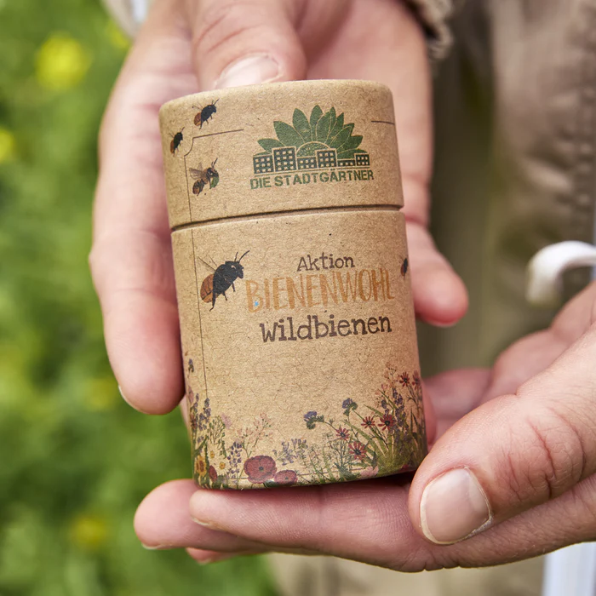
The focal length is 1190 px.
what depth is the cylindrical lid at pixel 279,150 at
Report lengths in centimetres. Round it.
27 cm
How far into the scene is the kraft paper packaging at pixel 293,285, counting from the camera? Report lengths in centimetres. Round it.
27 cm
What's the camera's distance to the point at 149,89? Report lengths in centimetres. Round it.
36 cm
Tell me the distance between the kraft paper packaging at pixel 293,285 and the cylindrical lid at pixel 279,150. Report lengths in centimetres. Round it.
3 cm
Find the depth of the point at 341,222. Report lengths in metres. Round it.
0.27 m
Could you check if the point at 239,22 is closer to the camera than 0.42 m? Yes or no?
yes
